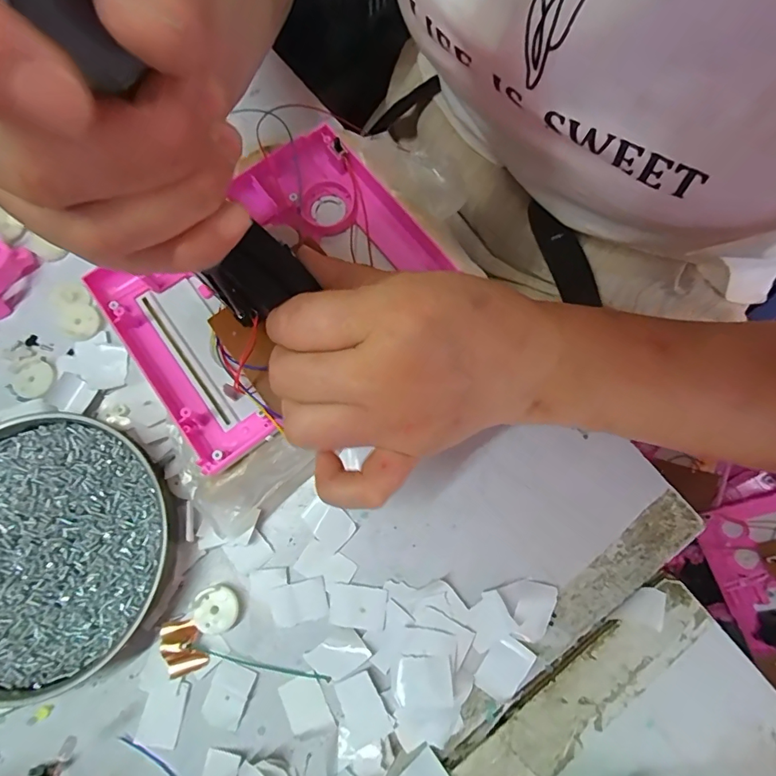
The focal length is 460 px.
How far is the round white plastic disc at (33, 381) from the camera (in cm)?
27.5
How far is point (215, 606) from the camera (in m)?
0.235
